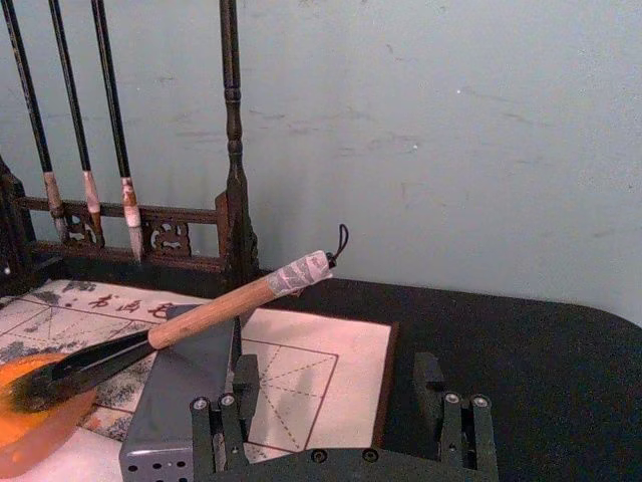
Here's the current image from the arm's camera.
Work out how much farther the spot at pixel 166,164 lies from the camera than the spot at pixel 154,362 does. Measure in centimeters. 25.7 cm
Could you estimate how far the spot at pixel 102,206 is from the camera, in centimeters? 36.7 cm
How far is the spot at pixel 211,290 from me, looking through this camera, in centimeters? 42.5 cm
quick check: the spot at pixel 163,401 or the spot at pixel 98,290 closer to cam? the spot at pixel 163,401
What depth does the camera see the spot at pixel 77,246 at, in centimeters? 39.0 cm
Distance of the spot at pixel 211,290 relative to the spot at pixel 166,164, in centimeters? 17.1 cm
